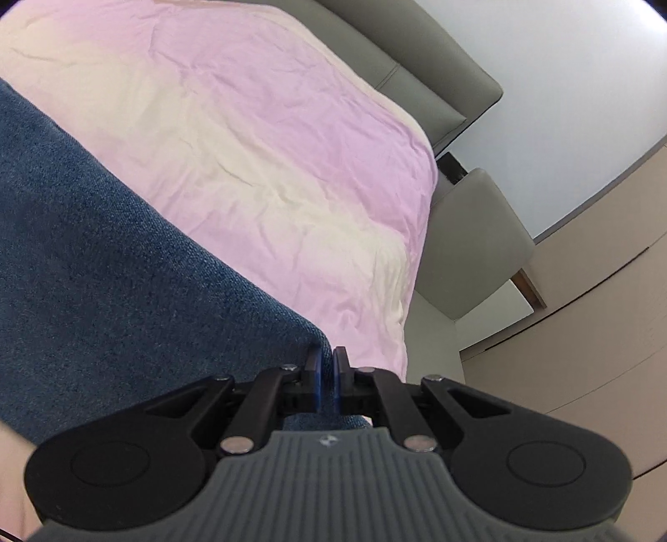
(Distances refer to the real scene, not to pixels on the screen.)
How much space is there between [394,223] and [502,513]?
62.4 cm

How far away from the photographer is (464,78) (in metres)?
0.866

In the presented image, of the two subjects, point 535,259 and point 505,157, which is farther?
point 535,259

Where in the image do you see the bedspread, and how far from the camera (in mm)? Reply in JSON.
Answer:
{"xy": [271, 145], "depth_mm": 501}

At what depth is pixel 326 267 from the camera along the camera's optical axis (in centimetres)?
42.7

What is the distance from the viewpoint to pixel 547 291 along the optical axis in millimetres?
1323

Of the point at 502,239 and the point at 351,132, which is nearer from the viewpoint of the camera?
the point at 351,132

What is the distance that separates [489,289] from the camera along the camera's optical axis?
1.038m

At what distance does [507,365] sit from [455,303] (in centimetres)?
58.4

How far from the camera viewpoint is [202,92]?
44.4cm

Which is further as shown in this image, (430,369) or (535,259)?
(535,259)

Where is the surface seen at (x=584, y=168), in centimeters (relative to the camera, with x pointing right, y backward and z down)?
(124.6, -111.7, -57.6)

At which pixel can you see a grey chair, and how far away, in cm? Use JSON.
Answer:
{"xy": [470, 242], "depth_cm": 91.9}

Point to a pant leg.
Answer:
(105, 257)

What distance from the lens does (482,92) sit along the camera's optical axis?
898 millimetres

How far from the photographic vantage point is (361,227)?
1.813 ft

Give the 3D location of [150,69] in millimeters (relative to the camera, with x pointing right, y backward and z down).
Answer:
(-326, -389, -380)

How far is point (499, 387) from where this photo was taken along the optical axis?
4.237 feet

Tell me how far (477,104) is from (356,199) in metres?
0.777

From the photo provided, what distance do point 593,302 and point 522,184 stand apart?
64.7cm
